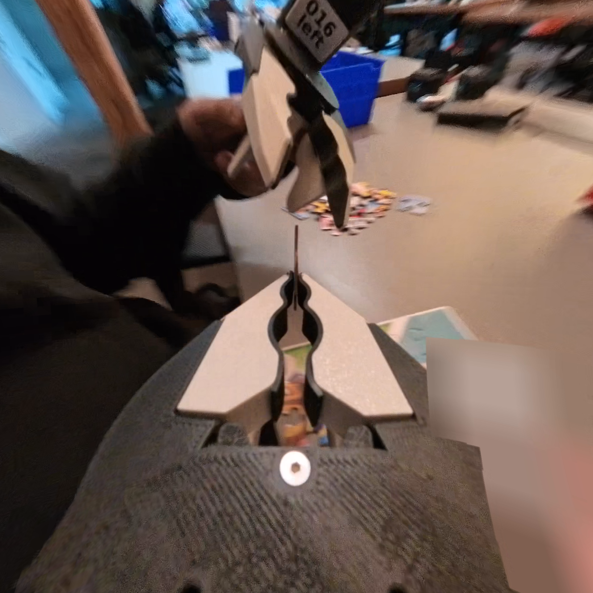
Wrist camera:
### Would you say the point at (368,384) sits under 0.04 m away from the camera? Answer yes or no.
No.

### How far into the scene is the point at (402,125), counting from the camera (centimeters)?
53.4 cm.

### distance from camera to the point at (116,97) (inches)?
Approximately 53.6 in.

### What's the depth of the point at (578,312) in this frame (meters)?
0.211 m from the camera.

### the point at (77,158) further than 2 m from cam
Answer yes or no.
Yes.

